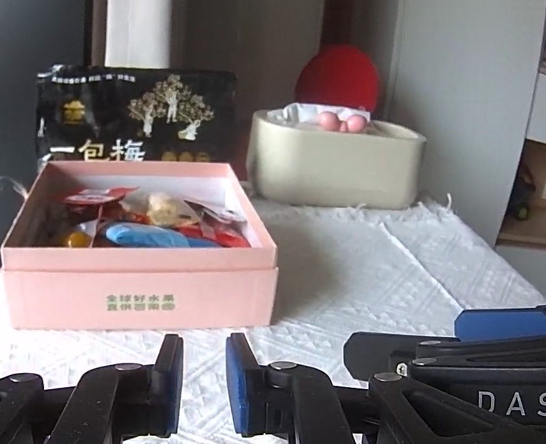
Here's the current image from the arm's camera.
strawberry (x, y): not found
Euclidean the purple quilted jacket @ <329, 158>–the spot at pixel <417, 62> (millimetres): no purple quilted jacket visible
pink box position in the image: <140, 280>
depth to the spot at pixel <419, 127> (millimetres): 1208
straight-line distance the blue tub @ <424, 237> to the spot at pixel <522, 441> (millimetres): can't see any blue tub
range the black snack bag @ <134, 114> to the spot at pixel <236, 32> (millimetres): 493
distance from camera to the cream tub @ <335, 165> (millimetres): 594
